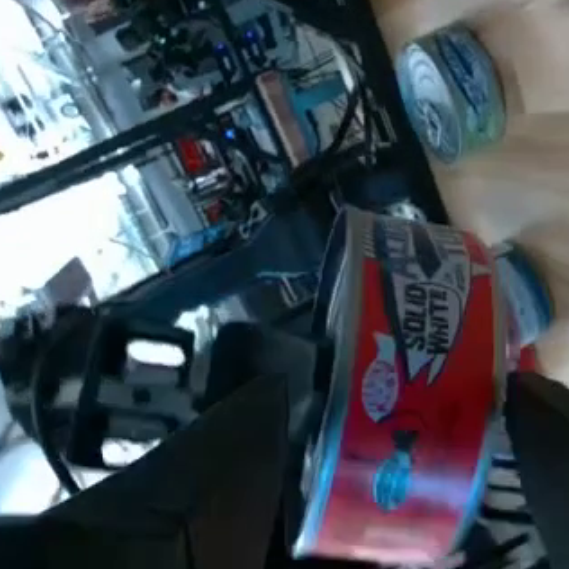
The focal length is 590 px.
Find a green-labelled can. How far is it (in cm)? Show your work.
Position in the image: (445, 69)
Edge pixels: (426, 35), (477, 148)
Apparent span = sqrt((477 - 426)^2 + (148 - 35)^2) = 124 px
Physical span ≈ 7.6 cm
Depth = focal length * physical span / apparent span = 590 * 7.6 / 124 = 36.2 cm
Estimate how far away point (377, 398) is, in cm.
11.3
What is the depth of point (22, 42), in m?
3.696
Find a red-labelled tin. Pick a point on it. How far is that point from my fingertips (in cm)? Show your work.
Where the fingertips would meet: pixel (405, 401), depth ≈ 11.0 cm
Red-labelled tin: pixel (409, 305), depth ≈ 11.7 cm
Ahead = object depth - fingertip depth = 11.7 - 11.0 = 0.7 cm
Right of the fingertips ≈ 0.2 cm
Down from the fingertips ≈ -1.8 cm
Total distance = sqrt(ahead^2 + right^2 + down^2) = sqrt(0.7^2 + 0.2^2 + (-1.8)^2) = 1.9 cm
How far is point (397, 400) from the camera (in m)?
0.114
